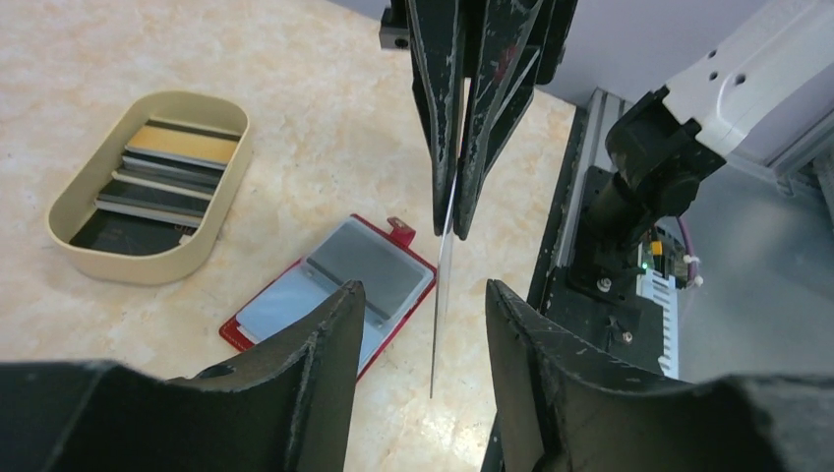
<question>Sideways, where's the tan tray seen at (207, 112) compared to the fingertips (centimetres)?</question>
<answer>20.8 centimetres to the left to line up with the tan tray.</answer>
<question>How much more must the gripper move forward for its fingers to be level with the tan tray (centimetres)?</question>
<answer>Roughly 26.9 centimetres.</answer>
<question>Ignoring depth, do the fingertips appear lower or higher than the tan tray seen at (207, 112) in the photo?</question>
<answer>The fingertips are lower in the photo.</answer>
